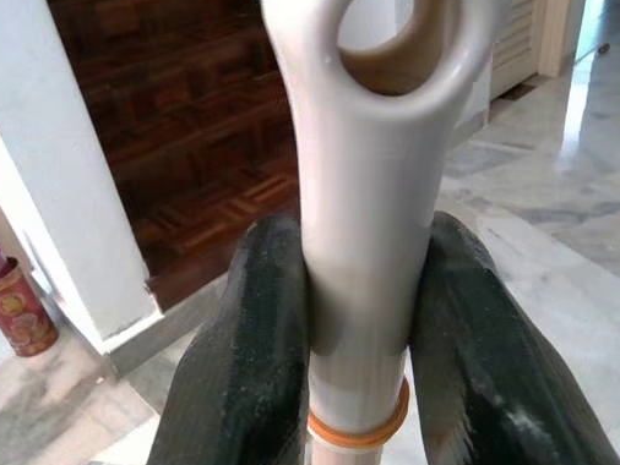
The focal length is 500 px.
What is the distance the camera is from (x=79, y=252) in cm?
100.1

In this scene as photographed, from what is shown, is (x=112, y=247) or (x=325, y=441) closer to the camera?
(x=325, y=441)

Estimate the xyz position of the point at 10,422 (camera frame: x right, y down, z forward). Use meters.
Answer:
(-0.641, 0.408, 1.097)

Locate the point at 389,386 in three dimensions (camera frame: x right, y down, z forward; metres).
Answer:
(0.016, 0.030, 0.100)

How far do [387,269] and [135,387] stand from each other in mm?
1169

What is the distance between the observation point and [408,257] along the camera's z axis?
0.250 feet

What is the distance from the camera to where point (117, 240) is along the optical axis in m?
1.04

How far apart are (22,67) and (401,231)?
36.76 inches

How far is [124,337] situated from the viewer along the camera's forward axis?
113.8 centimetres

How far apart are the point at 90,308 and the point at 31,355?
1.102 ft

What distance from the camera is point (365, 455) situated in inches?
4.58

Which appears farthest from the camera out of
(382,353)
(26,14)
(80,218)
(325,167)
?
(80,218)

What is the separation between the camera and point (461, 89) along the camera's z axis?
6.2 centimetres

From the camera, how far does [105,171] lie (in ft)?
3.15

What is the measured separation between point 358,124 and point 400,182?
11 mm

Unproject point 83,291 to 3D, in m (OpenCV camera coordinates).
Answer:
(-0.464, 0.122, 1.043)

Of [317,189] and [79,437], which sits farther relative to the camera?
[79,437]

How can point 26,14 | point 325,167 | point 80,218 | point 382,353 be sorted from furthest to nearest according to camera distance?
point 80,218 > point 26,14 > point 382,353 > point 325,167

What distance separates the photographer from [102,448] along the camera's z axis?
1.00 meters

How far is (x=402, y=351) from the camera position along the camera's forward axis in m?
0.10

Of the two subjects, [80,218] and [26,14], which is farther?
[80,218]

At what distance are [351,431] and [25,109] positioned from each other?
3.029 ft

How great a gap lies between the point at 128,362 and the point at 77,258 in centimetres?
28.9
